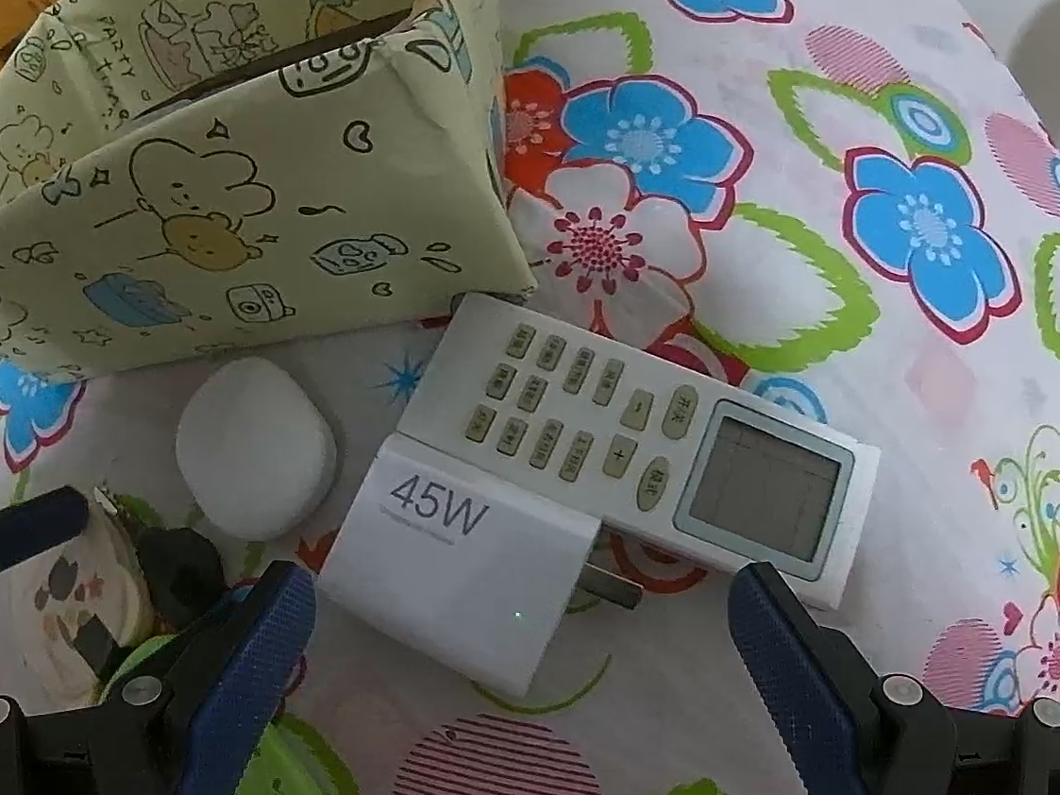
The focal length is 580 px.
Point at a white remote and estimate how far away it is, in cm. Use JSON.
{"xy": [679, 458], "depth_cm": 13.6}
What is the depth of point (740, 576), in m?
0.106
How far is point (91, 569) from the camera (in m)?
0.157
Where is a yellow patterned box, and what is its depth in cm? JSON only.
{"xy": [249, 138], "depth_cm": 9.3}
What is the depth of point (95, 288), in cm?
12.8
